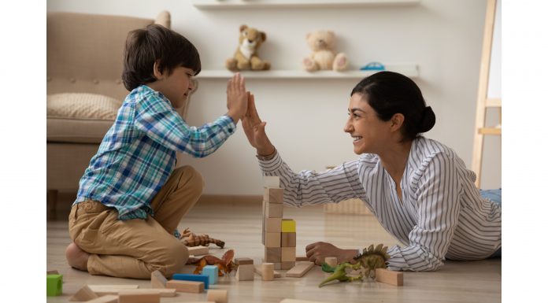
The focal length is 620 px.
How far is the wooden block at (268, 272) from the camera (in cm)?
140.6
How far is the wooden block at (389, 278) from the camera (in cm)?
139.4
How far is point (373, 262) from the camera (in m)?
1.464
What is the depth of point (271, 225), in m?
1.521
